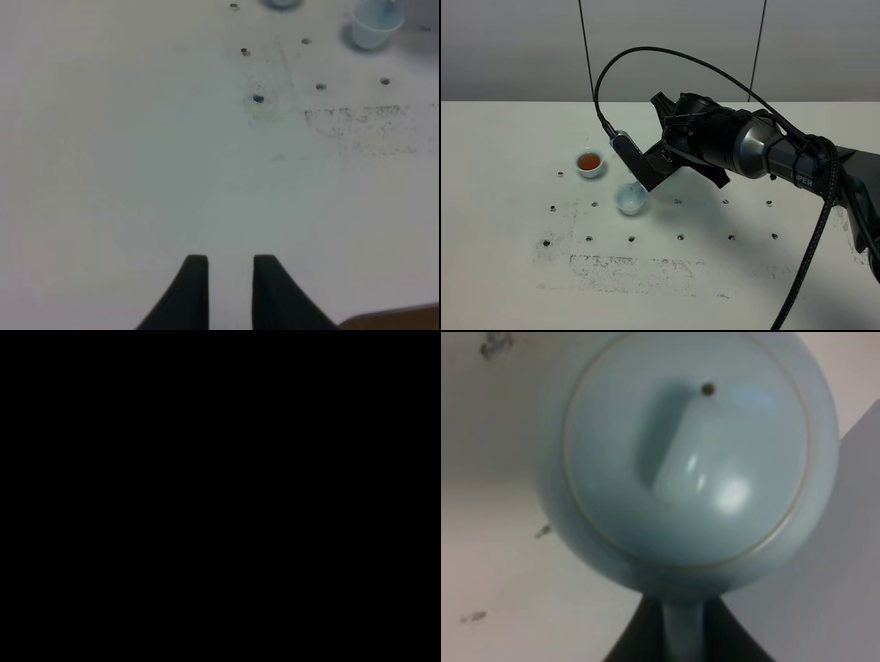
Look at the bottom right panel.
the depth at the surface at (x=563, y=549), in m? approximately 0.255 meters
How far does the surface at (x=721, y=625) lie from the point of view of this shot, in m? approximately 0.096 meters
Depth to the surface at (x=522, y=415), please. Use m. approximately 0.180 meters
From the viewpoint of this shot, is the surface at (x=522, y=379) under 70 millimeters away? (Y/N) N
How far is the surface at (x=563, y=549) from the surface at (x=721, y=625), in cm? approximately 17.5 centimeters
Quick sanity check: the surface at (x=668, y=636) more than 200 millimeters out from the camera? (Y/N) N
